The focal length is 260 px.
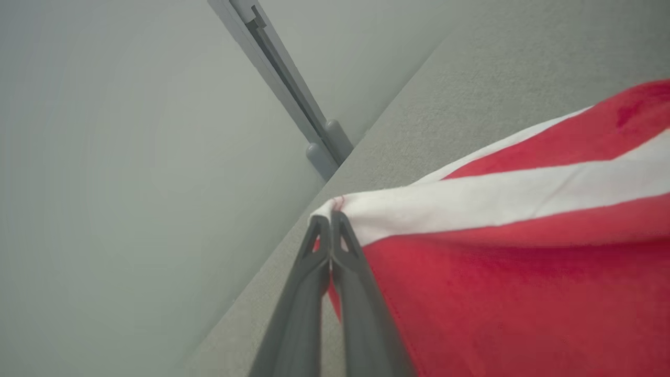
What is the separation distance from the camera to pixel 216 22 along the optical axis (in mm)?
370

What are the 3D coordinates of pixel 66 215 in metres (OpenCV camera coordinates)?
(-0.359, 0.021, 0.328)

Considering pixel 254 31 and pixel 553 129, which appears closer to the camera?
pixel 553 129

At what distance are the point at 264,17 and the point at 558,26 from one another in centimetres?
40.7

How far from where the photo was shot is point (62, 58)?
0.276 metres

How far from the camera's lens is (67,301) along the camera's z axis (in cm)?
36.1

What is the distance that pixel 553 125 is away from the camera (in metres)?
0.185

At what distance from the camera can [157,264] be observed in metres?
0.434

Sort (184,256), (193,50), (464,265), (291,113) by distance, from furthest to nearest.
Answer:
1. (291,113)
2. (184,256)
3. (193,50)
4. (464,265)

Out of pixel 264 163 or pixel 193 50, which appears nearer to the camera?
pixel 193 50

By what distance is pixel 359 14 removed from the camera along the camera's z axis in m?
0.536

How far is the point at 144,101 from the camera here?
1.133 feet

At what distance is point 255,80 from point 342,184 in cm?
27.9

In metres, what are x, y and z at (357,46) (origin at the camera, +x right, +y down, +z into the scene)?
(0.051, -0.341, 0.564)

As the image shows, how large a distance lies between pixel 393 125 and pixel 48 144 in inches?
16.45

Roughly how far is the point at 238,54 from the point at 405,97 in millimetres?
277

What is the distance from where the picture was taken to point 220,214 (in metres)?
0.480

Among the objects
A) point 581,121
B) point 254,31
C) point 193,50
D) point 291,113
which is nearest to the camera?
point 581,121

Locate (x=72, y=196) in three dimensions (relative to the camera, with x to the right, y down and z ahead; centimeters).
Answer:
(-34.8, -0.5, 32.6)

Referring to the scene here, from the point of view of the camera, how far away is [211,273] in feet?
1.682

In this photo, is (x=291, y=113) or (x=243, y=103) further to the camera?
(x=291, y=113)

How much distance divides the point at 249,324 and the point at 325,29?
1.714ft

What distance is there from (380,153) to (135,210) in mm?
373
